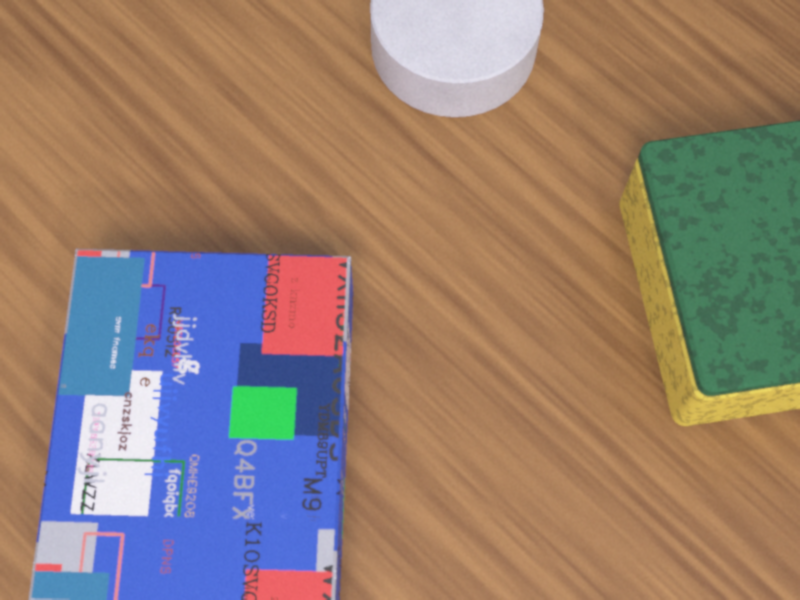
Prompt: Distance of the spot at pixel (736, 345) from the lens? Use a full sentence.
Response: The z-distance from the camera to the spot at pixel (736, 345) is 301 mm.

Prompt: How far back from the lens is the spot at pixel (784, 366)? Use a full sentence.
Response: The spot at pixel (784, 366) appears at a camera distance of 299 mm.

Prompt: What depth does the camera see the spot at pixel (158, 331) at? Use a full sentence.
Response: As far as I can tell, the spot at pixel (158, 331) is 308 mm from the camera.

Prompt: Can you see whether the spot at pixel (391, 195) or the spot at pixel (114, 421) is farther from the camera? Use a full sentence.
Response: Measured from the camera, the farther of the spot at pixel (391, 195) and the spot at pixel (114, 421) is the spot at pixel (391, 195).

Prompt: How far away from the viewer does the spot at pixel (120, 98) sit? Tell me briefly.
Response: The spot at pixel (120, 98) sits 365 mm from the camera.

Prompt: camera to the spot at pixel (724, 585) distance pls
Use a full sentence.
Response: Seen from the camera, the spot at pixel (724, 585) lies at a depth of 314 mm.

